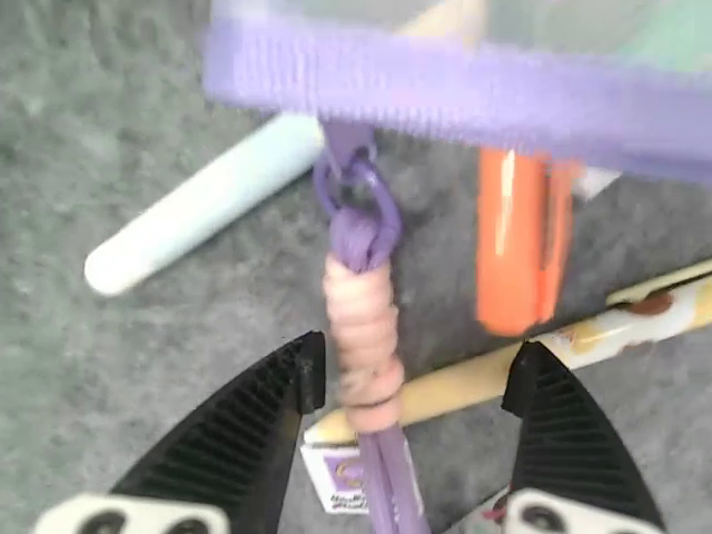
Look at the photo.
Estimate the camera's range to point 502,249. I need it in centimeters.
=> Close to 10.5 centimeters.
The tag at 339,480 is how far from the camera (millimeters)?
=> Its depth is about 144 millimeters.
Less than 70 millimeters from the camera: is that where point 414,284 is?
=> No.
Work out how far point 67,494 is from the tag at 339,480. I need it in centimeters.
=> Best guess: 8.0 centimeters.
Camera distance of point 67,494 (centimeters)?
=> Somewhere near 14.7 centimeters.
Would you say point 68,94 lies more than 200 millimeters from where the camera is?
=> No.
